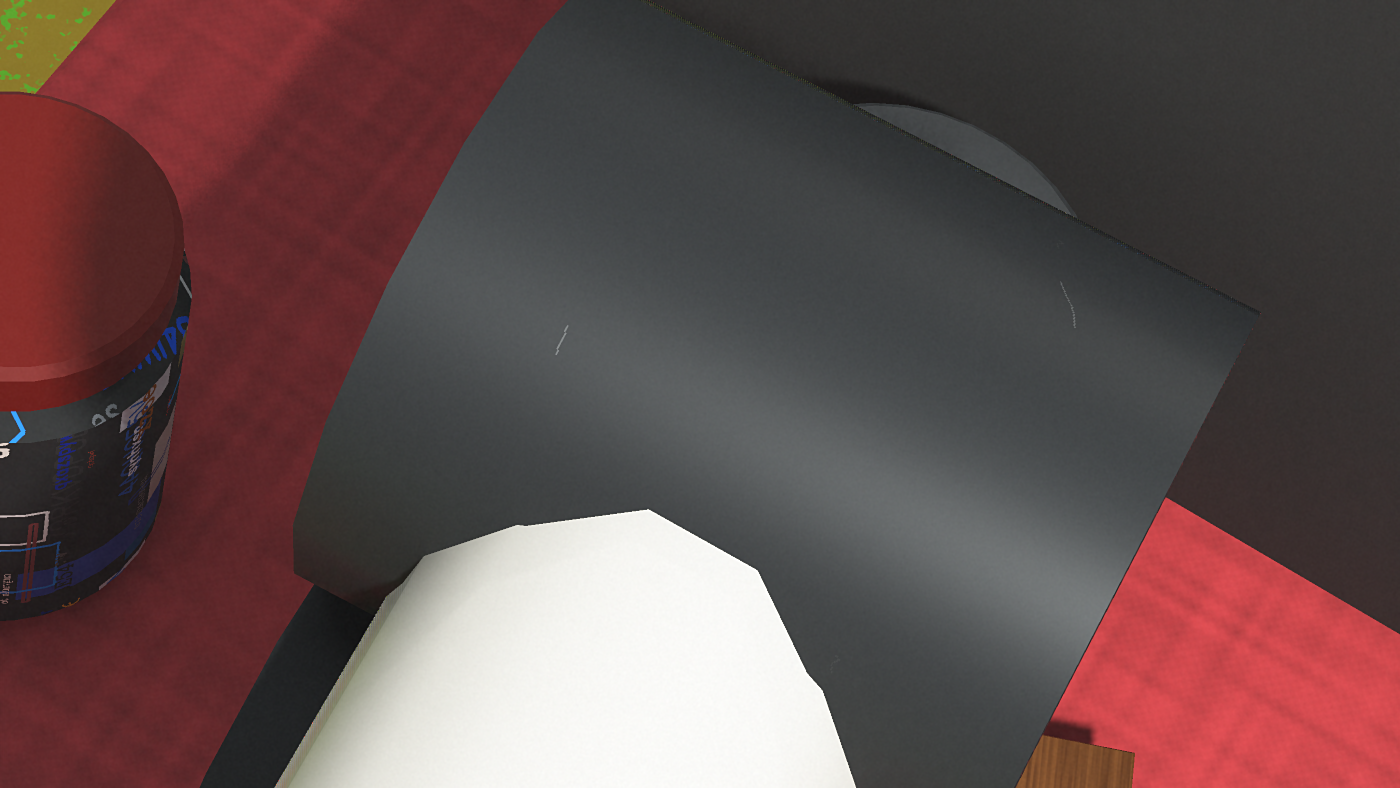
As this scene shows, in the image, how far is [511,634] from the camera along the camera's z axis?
63.3 cm

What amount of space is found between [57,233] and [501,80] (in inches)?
7.02

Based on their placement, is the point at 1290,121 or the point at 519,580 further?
the point at 1290,121

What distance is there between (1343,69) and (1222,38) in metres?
0.025

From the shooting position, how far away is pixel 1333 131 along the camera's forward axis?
0.912 m

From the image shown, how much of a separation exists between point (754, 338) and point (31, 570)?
34.2 centimetres

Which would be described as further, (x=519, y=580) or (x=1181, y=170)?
(x=1181, y=170)

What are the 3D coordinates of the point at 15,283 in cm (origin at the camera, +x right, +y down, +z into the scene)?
(-12.9, -2.1, 89.3)

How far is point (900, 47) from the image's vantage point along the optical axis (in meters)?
0.962

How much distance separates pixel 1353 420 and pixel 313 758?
1.267 feet

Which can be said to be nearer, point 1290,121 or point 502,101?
point 502,101

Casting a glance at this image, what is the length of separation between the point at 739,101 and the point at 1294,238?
1.009ft

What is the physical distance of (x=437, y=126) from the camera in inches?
41.20

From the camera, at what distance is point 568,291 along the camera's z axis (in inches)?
25.04

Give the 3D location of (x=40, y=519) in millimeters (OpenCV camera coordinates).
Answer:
(-129, 25, 926)

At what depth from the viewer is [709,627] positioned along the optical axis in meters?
0.631

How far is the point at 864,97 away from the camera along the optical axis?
981 millimetres

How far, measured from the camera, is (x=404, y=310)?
0.637 m

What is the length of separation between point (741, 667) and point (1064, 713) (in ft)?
1.224

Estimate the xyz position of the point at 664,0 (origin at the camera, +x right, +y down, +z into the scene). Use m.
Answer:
(-0.007, -0.082, 0.992)

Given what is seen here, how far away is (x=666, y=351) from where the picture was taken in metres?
0.634
